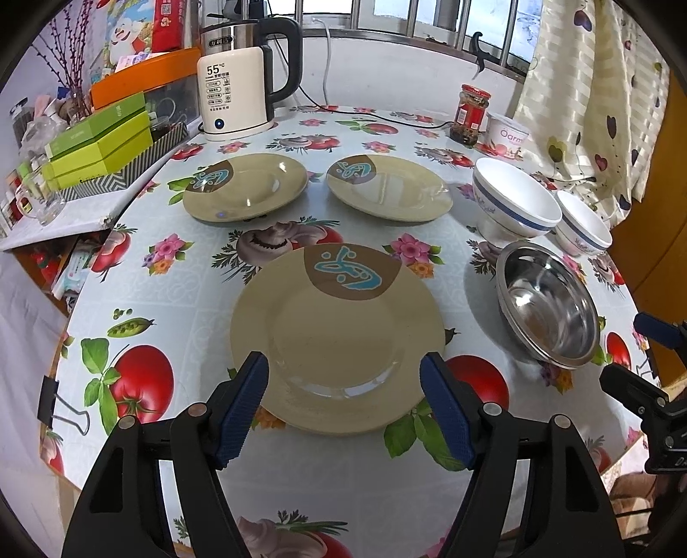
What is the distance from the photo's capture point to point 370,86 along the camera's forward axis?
538 mm

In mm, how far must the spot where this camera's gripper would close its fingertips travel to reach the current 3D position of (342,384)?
41

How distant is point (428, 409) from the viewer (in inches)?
6.16

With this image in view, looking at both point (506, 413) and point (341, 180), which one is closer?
point (506, 413)

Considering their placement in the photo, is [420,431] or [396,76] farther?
[396,76]

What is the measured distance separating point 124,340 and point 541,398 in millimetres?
352

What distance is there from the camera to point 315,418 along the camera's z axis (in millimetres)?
140

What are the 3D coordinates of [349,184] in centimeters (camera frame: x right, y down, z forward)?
(0.9, -11.9, 28.7)

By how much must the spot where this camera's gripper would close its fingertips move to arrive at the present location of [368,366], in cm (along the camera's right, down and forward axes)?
(1.8, 1.7, 4.0)

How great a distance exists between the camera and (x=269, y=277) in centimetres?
19.8

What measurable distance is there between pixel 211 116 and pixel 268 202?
0.291 metres

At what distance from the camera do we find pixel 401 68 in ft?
1.610

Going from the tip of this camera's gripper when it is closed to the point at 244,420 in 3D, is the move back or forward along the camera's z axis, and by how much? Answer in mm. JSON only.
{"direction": "back", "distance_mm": 49}

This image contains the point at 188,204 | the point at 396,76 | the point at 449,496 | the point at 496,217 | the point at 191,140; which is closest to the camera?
the point at 449,496

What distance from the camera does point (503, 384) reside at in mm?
166

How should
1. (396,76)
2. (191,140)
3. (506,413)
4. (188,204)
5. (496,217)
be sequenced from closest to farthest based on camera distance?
(506,413) < (496,217) < (188,204) < (191,140) < (396,76)

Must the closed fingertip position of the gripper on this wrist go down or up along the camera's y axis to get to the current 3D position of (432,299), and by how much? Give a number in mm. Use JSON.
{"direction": "up", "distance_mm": 26}

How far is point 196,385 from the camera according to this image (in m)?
0.154

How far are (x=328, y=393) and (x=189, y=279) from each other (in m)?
0.156

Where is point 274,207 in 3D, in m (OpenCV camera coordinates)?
(-0.067, -0.080, 0.248)

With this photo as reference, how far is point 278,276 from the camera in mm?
201

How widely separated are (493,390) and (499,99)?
0.794m

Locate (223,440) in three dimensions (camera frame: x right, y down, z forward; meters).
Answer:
(-0.036, 0.045, 0.064)

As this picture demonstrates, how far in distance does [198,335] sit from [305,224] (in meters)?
0.146

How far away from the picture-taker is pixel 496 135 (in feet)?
1.464

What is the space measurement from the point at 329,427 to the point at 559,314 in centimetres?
24.3

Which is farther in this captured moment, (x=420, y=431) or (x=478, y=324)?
(x=478, y=324)
